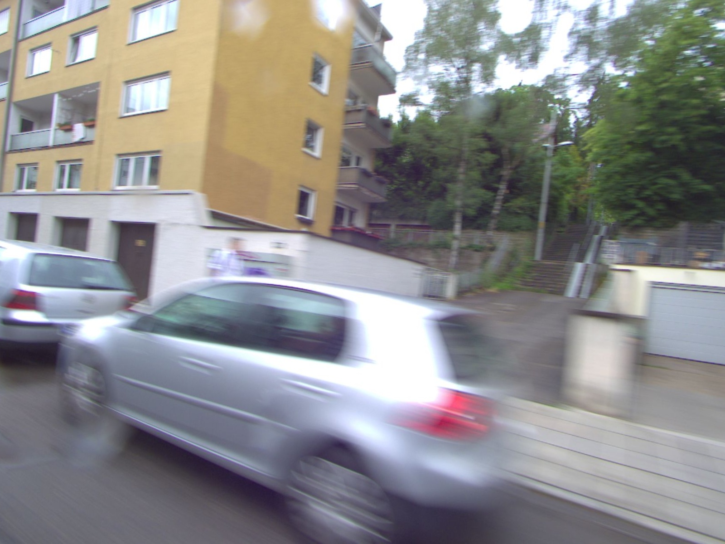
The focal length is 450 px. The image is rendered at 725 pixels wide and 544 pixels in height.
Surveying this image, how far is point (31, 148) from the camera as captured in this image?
2207 cm

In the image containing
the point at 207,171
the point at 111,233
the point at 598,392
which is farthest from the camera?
the point at 207,171

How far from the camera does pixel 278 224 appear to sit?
60.4 feet

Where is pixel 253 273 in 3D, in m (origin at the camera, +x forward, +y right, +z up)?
(8.75, -2.13, -0.03)

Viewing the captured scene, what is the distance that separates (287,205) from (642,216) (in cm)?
1944

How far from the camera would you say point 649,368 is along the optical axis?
1261 cm

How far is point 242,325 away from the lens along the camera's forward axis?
299 centimetres

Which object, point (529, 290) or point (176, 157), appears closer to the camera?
point (176, 157)

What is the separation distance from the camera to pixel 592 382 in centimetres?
615

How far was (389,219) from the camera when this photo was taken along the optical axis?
112 feet

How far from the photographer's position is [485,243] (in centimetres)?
2275

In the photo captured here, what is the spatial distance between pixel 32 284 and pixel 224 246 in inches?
190

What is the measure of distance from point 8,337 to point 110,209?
322 inches

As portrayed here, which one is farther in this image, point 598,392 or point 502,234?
point 502,234

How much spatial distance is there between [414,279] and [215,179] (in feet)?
25.2

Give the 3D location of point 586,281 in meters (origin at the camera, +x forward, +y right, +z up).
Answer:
(20.35, 10.13, -0.42)

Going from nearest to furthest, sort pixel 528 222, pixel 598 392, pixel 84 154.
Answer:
pixel 598 392, pixel 84 154, pixel 528 222

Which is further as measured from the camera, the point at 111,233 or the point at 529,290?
the point at 529,290

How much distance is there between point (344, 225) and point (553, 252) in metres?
13.6

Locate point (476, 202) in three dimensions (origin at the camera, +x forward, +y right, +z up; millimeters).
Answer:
(23911, 6034, 3515)

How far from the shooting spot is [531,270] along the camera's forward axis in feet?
72.7

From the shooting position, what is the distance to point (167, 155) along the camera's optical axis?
628 inches

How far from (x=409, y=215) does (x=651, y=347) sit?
19809 millimetres
